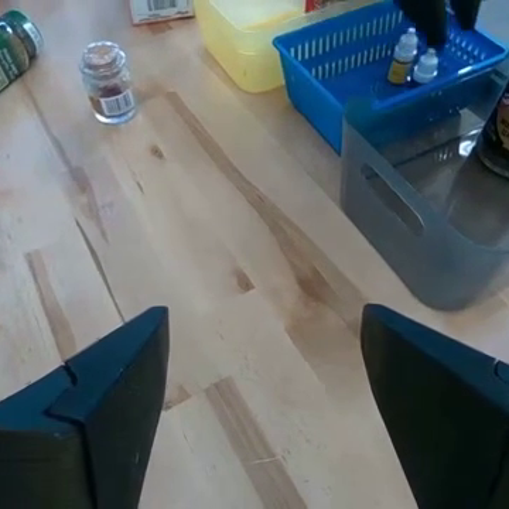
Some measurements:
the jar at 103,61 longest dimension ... 66 mm
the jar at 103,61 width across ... 39 mm
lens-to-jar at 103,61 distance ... 372 mm
